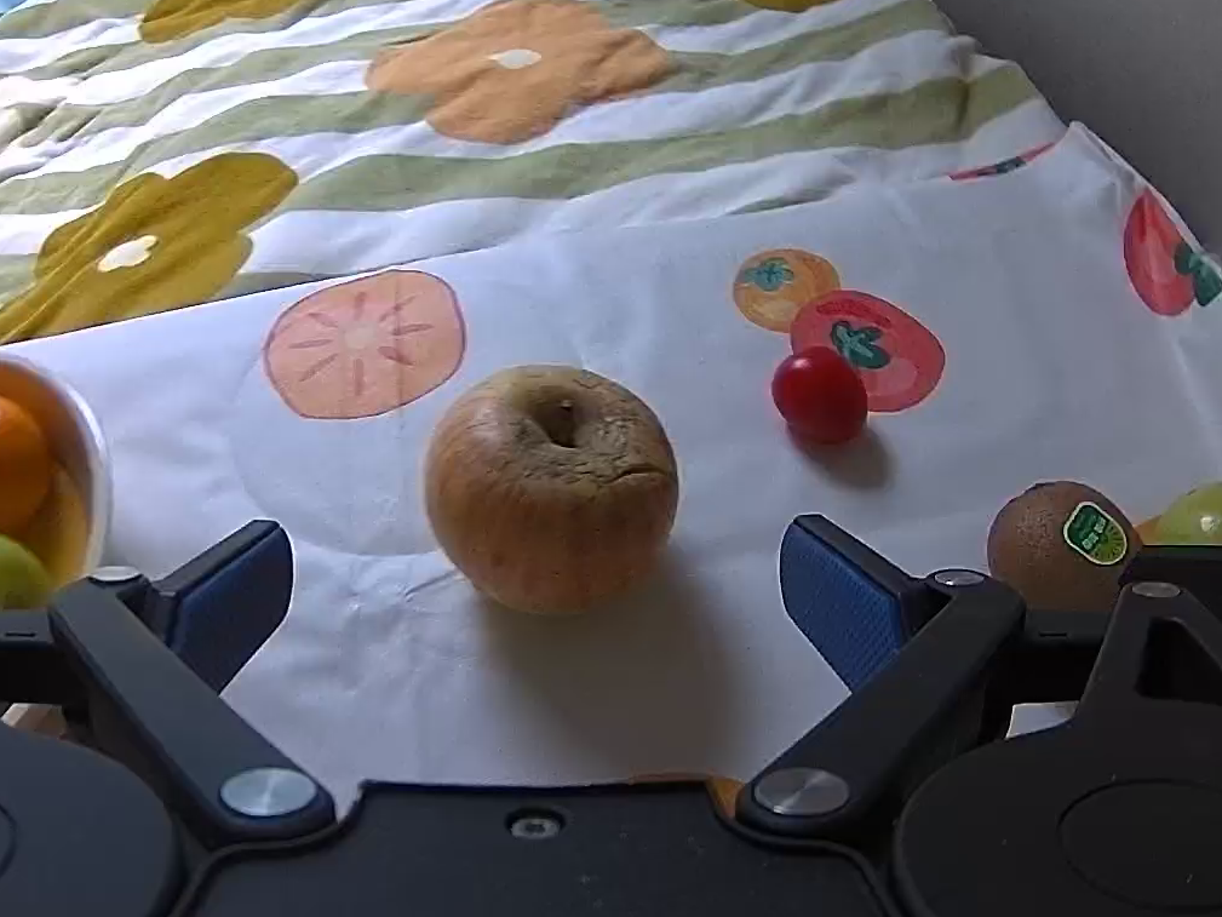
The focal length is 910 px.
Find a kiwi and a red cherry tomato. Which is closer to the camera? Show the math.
Kiwi: at (1051, 539), depth: about 22.4 cm
Red cherry tomato: at (816, 387), depth: about 29.3 cm
Depths: 22.4 < 29.3
Closer to the camera: kiwi
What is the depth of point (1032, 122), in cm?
67.7
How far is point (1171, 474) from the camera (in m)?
0.27
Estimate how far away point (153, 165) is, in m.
0.79
